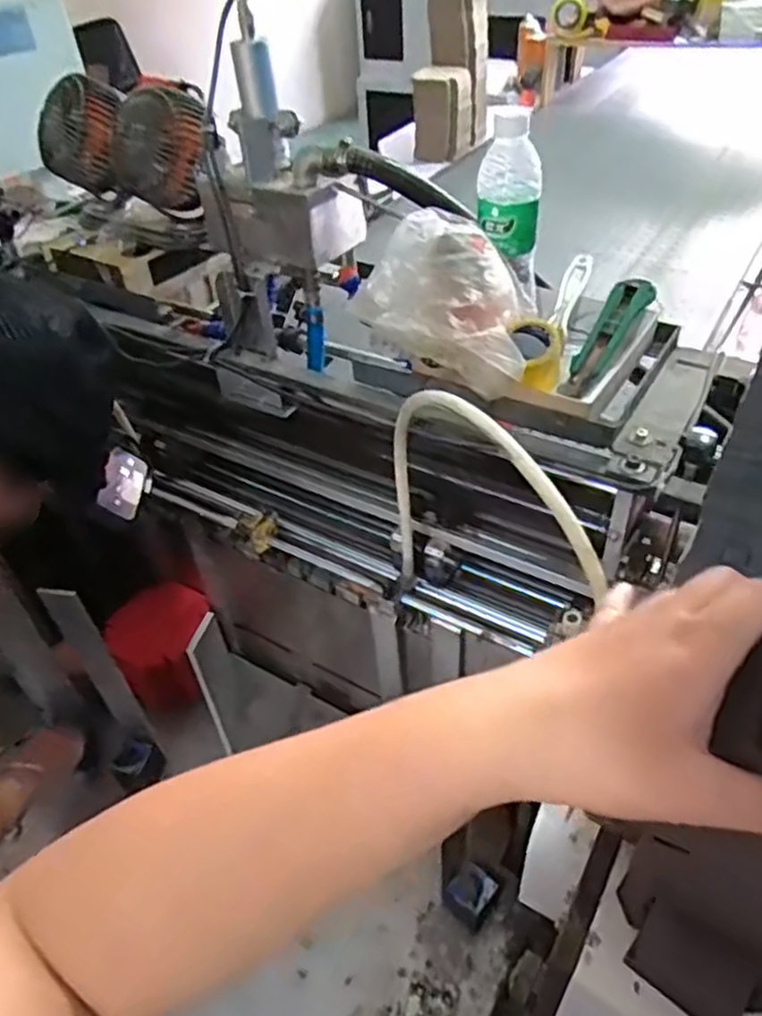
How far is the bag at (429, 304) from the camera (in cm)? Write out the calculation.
Edge pixels: (359, 287), (524, 369)
Physical span parallel to the image plane ≈ 16.8 cm
Span in the image = √((524 − 359)² + (369 − 287)²) = 184 px
Focal length ≈ 710 px
Depth = focal length × physical span ÷ span in the image = 710 × 16.8 ÷ 184 = 64.8 cm
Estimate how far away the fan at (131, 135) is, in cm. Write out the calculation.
Edge pixels: (37, 142), (204, 142)
Physical span parallel to the image plane ≈ 20.4 cm
Span in the image = 204 − 37 = 167 px
Depth = focal length × physical span ÷ span in the image = 710 × 20.4 ÷ 167 = 86.7 cm
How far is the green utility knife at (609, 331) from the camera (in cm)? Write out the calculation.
Edge pixels: (644, 279), (570, 396)
Physical span parallel to the image plane ≈ 13.8 cm
Span in the image = √((644 − 570)² + (396 − 279)²) = 138 px
Depth = focal length × physical span ÷ span in the image = 710 × 13.8 ÷ 138 = 71.0 cm
